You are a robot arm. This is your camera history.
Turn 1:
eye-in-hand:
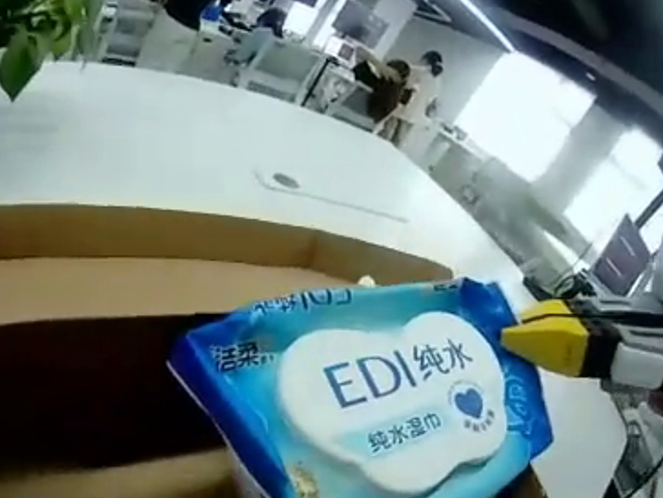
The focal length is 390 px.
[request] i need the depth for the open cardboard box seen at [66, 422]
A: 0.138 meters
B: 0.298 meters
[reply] A
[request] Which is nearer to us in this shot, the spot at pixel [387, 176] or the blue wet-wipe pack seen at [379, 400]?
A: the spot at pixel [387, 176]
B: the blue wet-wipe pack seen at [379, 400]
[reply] B
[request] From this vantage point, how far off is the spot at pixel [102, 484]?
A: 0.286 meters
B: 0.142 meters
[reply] B
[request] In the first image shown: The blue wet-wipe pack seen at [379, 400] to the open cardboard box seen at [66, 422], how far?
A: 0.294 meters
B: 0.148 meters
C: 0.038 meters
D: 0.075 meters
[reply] B
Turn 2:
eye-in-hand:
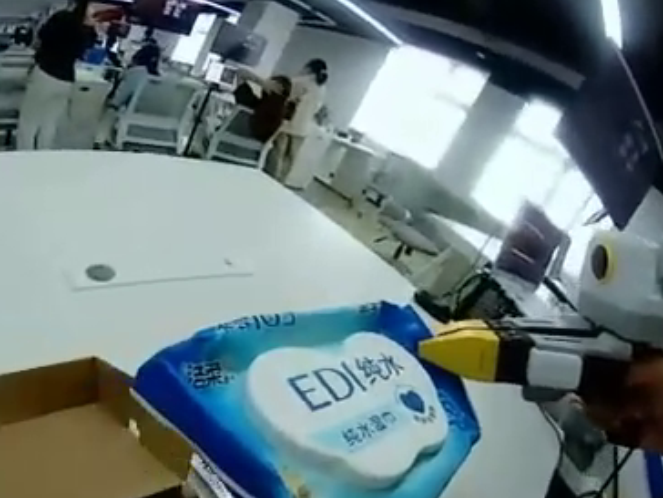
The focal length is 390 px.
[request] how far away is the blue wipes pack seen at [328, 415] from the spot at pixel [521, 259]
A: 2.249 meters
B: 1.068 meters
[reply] B
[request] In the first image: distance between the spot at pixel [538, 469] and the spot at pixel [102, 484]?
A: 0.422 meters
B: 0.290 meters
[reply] A
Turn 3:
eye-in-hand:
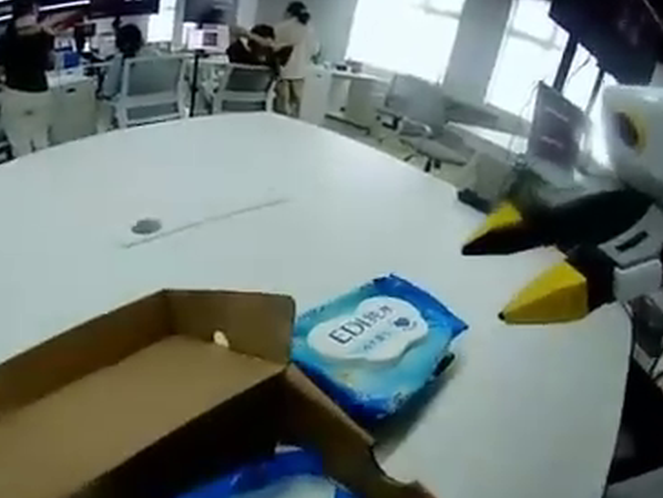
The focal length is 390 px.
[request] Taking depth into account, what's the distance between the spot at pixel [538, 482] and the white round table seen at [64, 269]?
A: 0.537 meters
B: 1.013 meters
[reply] A
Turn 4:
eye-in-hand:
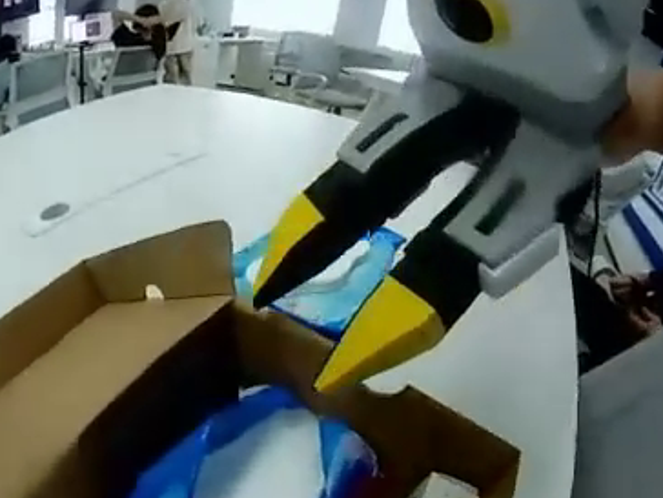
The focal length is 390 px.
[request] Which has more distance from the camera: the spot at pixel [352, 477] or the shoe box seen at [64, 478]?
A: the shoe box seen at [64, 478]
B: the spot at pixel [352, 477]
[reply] B
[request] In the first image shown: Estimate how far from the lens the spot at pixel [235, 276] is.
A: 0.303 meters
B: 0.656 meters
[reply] A
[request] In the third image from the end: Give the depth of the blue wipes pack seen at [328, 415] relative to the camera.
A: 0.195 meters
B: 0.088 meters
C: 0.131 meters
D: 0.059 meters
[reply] C
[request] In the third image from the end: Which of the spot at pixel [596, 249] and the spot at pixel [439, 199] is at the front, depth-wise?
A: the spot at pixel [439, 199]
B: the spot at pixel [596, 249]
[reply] B
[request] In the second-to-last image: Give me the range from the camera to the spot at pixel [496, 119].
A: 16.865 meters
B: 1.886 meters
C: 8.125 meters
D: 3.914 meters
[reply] D
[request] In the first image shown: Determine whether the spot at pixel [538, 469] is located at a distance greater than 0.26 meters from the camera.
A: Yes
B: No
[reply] A
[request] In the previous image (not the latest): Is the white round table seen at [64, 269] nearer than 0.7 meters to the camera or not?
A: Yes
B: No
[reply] A
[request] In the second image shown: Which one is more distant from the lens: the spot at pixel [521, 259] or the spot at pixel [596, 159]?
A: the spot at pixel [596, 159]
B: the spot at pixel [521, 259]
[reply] B
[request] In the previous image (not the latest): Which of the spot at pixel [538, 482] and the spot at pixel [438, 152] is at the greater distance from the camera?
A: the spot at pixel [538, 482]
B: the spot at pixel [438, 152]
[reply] B
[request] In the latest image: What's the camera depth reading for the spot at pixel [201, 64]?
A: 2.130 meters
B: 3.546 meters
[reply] B
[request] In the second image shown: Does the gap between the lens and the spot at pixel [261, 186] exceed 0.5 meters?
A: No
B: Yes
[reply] B
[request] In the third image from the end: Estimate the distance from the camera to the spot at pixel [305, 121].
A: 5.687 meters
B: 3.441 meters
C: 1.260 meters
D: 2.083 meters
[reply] B
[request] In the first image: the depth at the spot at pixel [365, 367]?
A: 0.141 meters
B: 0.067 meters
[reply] A
